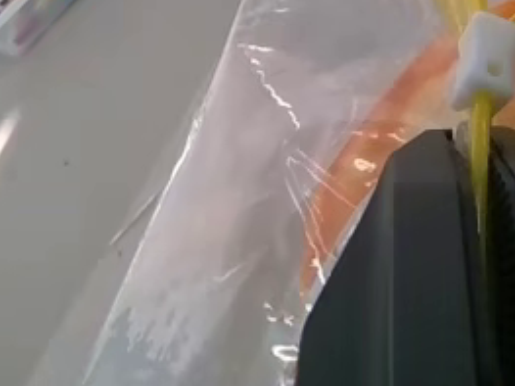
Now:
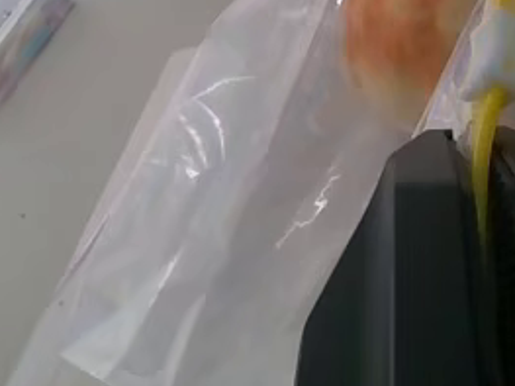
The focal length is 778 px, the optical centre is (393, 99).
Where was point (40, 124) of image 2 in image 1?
[78, 75]
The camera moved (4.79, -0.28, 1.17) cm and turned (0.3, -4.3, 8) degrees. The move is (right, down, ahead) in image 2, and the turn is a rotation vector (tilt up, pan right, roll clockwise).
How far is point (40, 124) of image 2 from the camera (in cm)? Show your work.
Same point in image 1: (78, 75)
Lens distortion: small
Without the rotation = (78, 75) rotated by (-0.3, 4.3, -8) degrees = (144, 119)
Parallax in x = 144 - 40 = 104 px
Pixels from centre = 144 - 393 = -249 px
Depth = (focal length * move right - pixels from centre * move ahead) / parallax = (778 * 4.79 - (-249) * 1.17) / 104 = (3726.62 - (-291.33)) / 104 = 4017.95 / 104 = 38.6 cm
